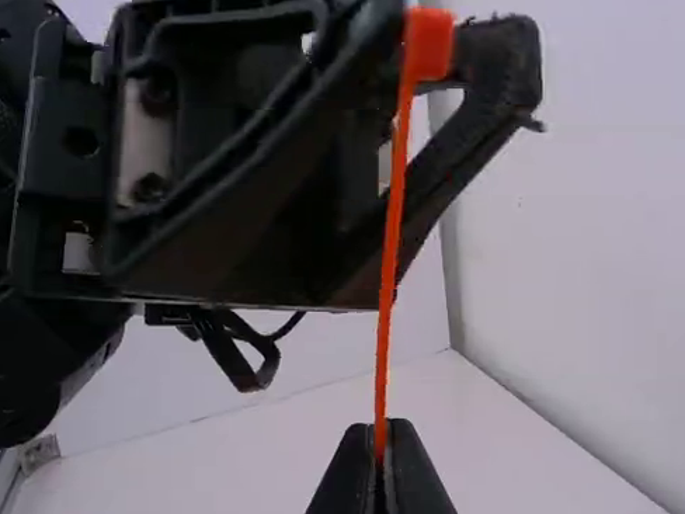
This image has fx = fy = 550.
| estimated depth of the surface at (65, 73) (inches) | 5.2 |
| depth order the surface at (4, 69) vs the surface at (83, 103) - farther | surface at (4, 69) |
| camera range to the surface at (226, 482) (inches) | 26.9 |
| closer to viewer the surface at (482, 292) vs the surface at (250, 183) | surface at (250, 183) |
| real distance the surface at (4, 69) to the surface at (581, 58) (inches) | 22.0 |
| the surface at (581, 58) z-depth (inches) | 22.7 |
